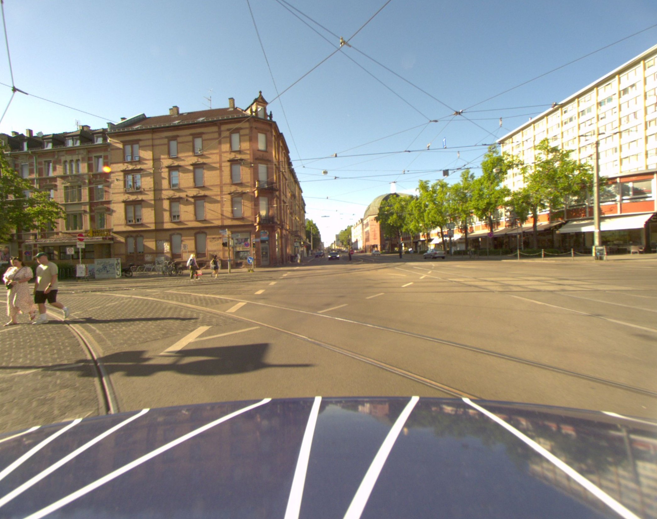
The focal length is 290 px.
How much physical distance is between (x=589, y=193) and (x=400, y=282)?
35.6m

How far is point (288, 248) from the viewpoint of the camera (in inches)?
1636

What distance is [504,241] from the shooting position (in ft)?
164

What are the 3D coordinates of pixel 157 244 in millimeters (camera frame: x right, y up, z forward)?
(-20304, 1826, 33058)

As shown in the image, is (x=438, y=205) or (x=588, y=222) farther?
(x=438, y=205)

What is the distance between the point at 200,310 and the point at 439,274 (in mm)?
7813

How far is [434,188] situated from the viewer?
5615cm

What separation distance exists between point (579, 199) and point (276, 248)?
1346 inches

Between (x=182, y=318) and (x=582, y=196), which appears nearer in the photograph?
(x=182, y=318)

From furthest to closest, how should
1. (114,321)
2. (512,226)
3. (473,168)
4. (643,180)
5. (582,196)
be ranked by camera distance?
(473,168)
(512,226)
(582,196)
(643,180)
(114,321)

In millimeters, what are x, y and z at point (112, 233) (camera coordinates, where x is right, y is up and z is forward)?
(-26226, 3154, 33698)

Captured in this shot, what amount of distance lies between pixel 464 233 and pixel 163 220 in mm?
51472

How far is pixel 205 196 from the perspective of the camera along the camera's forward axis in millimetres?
32003

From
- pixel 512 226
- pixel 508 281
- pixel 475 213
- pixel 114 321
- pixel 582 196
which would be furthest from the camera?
pixel 475 213

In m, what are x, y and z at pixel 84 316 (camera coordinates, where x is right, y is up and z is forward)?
(-6.83, -1.58, 7.80)

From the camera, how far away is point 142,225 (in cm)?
3306

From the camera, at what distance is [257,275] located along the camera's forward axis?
19959 mm

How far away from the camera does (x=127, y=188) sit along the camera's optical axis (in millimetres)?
27429

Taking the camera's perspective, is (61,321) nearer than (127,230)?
Yes

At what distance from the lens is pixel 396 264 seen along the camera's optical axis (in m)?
15.2

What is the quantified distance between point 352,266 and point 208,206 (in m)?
24.4

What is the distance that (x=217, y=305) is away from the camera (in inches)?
352

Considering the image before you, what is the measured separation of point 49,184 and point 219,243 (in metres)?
24.0
